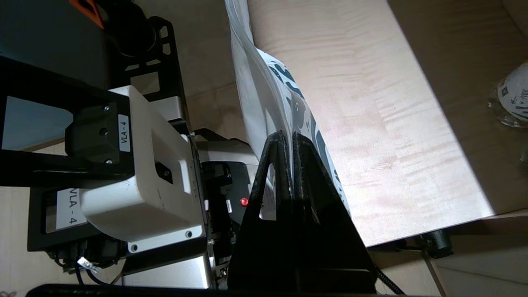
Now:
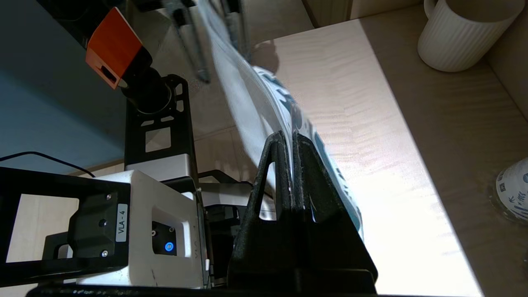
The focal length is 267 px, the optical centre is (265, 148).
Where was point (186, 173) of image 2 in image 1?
[179, 116]
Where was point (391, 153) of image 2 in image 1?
[395, 72]
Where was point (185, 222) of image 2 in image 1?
[182, 161]
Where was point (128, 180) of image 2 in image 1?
[126, 93]
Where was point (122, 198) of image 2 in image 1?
[122, 110]
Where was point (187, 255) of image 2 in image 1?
[187, 191]
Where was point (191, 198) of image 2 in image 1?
[186, 139]
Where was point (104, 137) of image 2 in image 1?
hidden
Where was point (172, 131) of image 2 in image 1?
[160, 76]
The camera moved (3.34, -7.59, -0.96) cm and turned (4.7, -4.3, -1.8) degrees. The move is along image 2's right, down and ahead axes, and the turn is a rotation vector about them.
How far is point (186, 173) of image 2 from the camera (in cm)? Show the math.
Match in image 1: (179, 116)
Lens distortion: small
Without the rotation = (179, 116) rotated by (-4.7, 4.3, 1.8) degrees = (202, 136)
Disparity in y = 136 - 173 = -37 px
Pixels from centre = 136 - 148 = -12 px
Depth = (focal length * move down - pixels from centre * move ahead) / disparity = (267 * (-7.59) - (-12) * (-0.96)) / (-37) = (-2026.53 - 11.52) / (-37) = -2038.05 / (-37) = 55.1 cm
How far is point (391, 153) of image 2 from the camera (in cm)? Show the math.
Match in image 1: (395, 72)
Lens distortion: small
Without the rotation = (395, 72) rotated by (-4.7, 4.3, 1.8) degrees = (420, 97)
Disparity in y = 97 - 153 = -56 px
Pixels from centre = 97 - 148 = -51 px
Depth = (focal length * move down - pixels from centre * move ahead) / disparity = (267 * (-7.59) - (-51) * (-0.96)) / (-56) = (-2026.53 - 48.96) / (-56) = -2075.49 / (-56) = 37.1 cm
